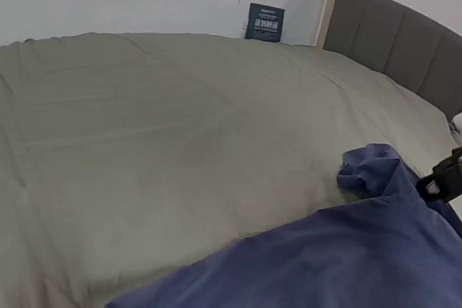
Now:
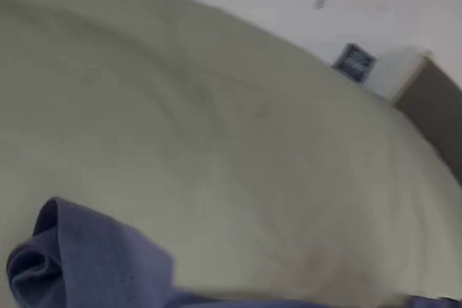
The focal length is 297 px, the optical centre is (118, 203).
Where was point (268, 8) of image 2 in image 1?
[147, 7]
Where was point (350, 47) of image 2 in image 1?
[255, 8]
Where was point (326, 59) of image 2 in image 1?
[233, 33]
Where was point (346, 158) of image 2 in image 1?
[303, 170]
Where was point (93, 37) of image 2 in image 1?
out of view
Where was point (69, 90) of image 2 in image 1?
out of view
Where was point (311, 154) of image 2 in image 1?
[250, 207]
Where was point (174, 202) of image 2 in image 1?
out of view
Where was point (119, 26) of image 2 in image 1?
out of view
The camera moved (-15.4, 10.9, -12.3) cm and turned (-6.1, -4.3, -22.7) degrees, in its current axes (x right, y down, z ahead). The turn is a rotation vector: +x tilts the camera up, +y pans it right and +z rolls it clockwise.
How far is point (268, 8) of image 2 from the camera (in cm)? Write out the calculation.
Match in image 1: (147, 7)
Lens distortion: too large to triangulate
Estimated depth ≈ 84.5 cm
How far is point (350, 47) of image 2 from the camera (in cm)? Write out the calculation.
Match in image 1: (255, 8)
Lens distortion: too large to triangulate
Estimated depth ≈ 87.1 cm
